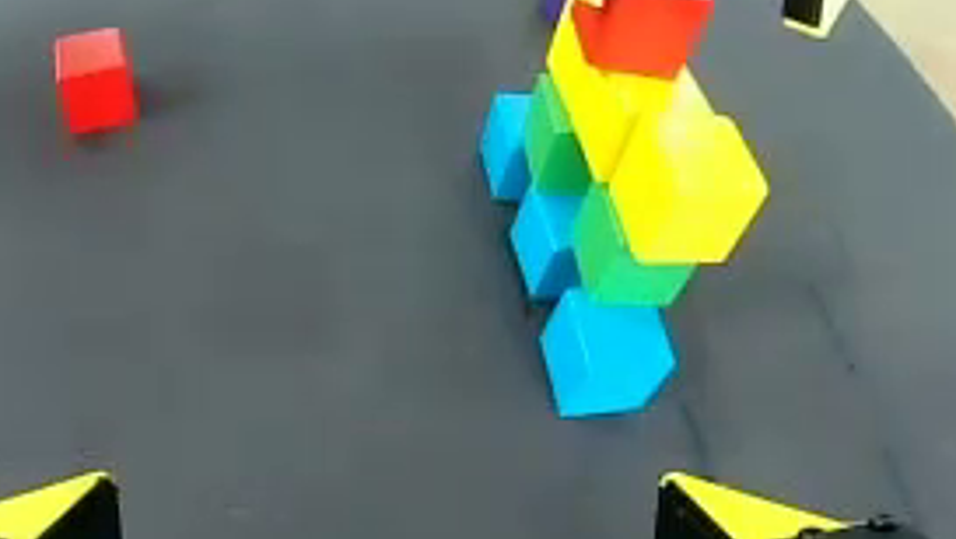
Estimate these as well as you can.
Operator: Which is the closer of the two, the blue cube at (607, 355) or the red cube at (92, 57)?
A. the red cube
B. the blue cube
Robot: B
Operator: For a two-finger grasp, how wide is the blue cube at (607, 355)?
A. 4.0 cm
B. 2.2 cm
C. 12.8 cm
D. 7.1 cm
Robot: A
